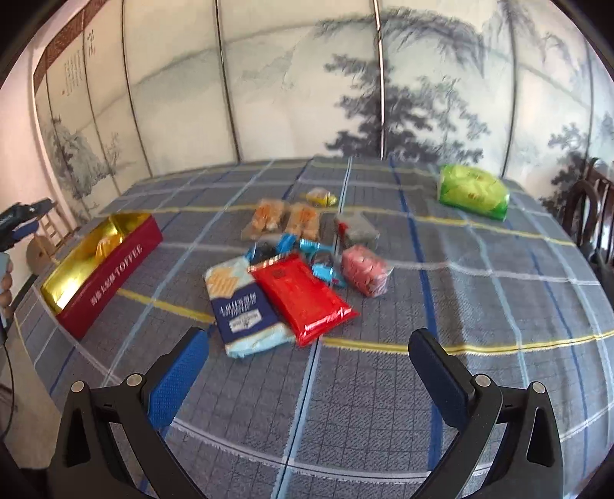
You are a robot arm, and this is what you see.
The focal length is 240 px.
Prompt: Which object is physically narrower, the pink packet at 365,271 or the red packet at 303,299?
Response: The pink packet

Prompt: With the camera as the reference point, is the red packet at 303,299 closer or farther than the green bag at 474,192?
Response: Closer

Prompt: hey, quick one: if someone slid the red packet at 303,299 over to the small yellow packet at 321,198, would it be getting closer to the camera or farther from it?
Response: Farther

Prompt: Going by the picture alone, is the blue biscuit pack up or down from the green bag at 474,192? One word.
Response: Down

